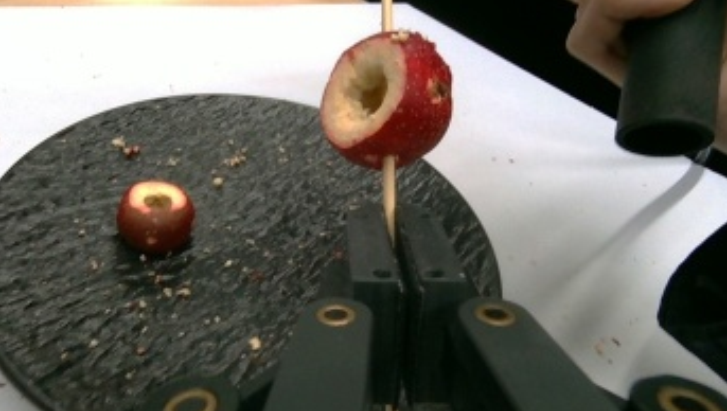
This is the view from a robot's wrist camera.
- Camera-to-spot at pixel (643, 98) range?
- Roughly 0.133 meters
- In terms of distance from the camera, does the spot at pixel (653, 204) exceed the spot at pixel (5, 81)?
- Yes
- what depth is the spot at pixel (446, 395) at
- Roughly 0.079 meters
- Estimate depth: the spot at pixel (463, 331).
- Roughly 0.068 meters
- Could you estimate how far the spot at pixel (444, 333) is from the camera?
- Roughly 0.076 meters
